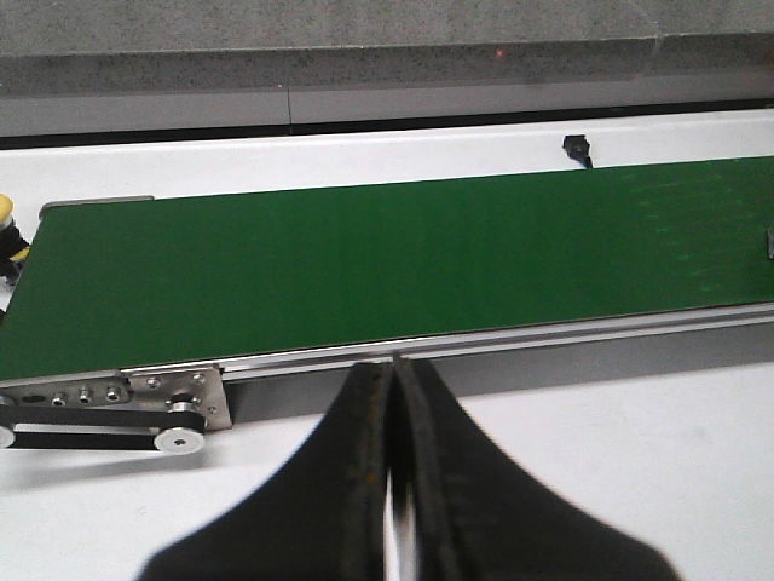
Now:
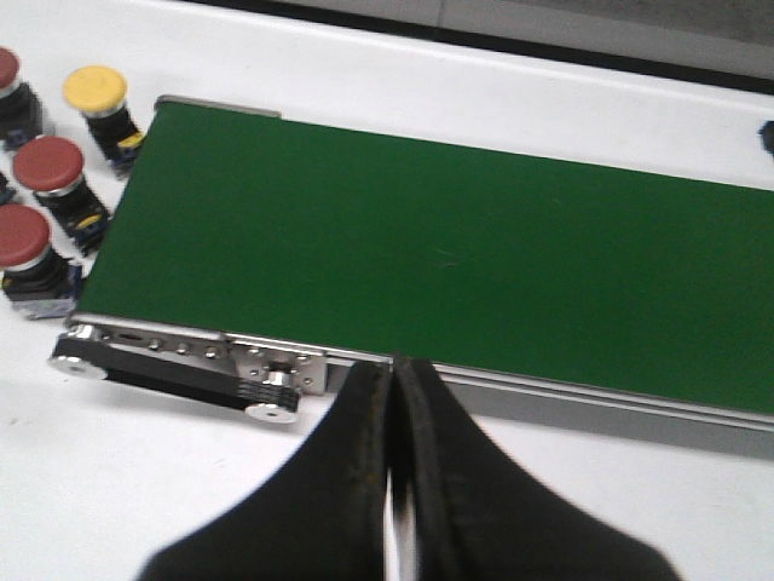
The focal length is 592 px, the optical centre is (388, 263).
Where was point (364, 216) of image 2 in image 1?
[237, 256]
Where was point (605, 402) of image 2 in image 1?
[469, 352]
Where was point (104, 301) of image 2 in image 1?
[6, 370]
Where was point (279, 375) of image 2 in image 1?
[182, 405]
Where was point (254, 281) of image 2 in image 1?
[144, 325]
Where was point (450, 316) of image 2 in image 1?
[323, 314]
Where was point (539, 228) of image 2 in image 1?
[388, 235]
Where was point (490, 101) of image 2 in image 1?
[343, 168]
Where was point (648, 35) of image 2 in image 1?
[456, 95]
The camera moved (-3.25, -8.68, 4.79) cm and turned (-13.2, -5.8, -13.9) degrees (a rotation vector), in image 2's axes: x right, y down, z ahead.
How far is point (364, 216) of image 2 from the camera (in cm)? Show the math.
In image 1: (237, 256)
Lens distortion: small
With the camera's turn undone = (237, 256) rotated by (13.2, 5.8, 13.9) degrees = (318, 90)
Shift in y = 90 - 216 = -126 px
Pixels from centre = 90 - 263 = -173 px
Depth = (focal length · move down - pixels from centre · move ahead) / shift = (592 · (-8.68) - (-173) · 4.79) / (-126) = (-5138.56 - (-828.67)) / (-126) = -4309.89 / (-126) = 34.2 cm
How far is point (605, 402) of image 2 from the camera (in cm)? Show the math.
In image 1: (469, 352)
Lens distortion: small
With the camera's turn undone = (469, 352) rotated by (13.2, 5.8, 13.9) degrees = (522, 241)
Shift in y = 241 - 402 = -161 px
Pixels from centre = 241 - 263 = -22 px
Depth = (focal length · move down - pixels from centre · move ahead) / shift = (592 · (-8.68) - (-22) · 4.79) / (-161) = (-5138.56 - (-105.38)) / (-161) = -5033.18 / (-161) = 31.3 cm
